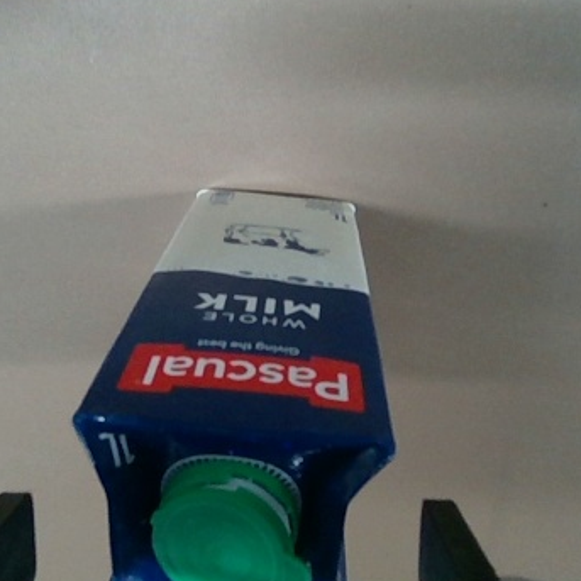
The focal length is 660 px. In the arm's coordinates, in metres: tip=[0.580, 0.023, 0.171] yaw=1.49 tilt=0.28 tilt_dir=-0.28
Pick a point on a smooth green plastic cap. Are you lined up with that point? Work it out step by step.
Smooth green plastic cap: pixel (224, 524)
Going straight down, the gripper lands at: (228, 534)
Error right in the image ≈ 0.003 m
Error up in the image ≈ 0.024 m
Image right, in the arm's axes = (cos(yaw), sin(yaw)) = (cos(1.49), sin(1.49)) = (0.081, 0.997)
Image up, in the arm's axes = (-sin(yaw), cos(yaw)) = (-0.997, 0.081)
Move = error right × image right + error up × image up = 0.003 × (0.081, 0.997) + 0.024 × (-0.997, 0.081) = (-0.024, 0.005) m
Target = tip + move = (0.580, 0.023) + (-0.024, 0.005) = (0.556, 0.028) m
Length of the move = √((-0.024)² + 0.005²) = 0.025 m
Lined up (within 0.02 m)? 0.025 ≥ 0.02, so no
